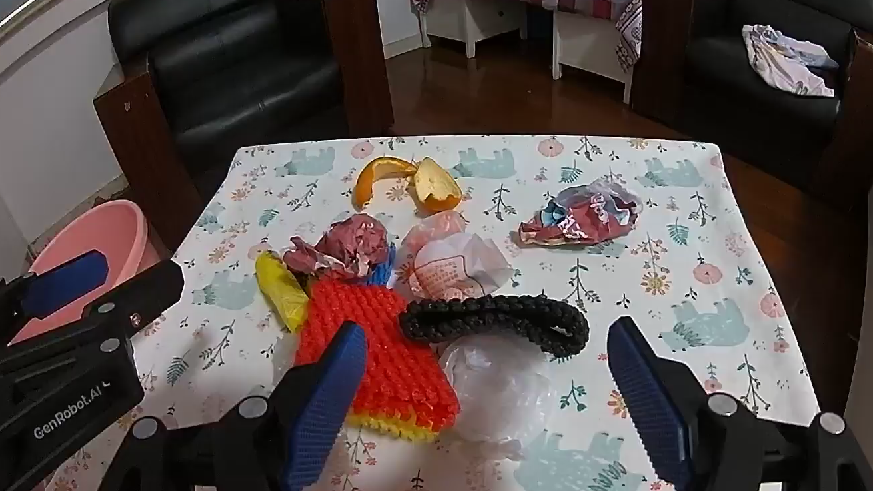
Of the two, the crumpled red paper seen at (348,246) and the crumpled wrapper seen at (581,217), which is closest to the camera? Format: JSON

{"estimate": "crumpled red paper"}

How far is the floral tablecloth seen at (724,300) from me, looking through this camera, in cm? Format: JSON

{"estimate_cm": 24.5}

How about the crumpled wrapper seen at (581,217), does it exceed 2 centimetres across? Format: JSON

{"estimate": true}

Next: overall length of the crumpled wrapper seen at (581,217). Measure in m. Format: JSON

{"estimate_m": 0.095}

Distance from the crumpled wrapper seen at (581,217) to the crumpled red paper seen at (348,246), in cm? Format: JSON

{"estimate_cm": 15.9}

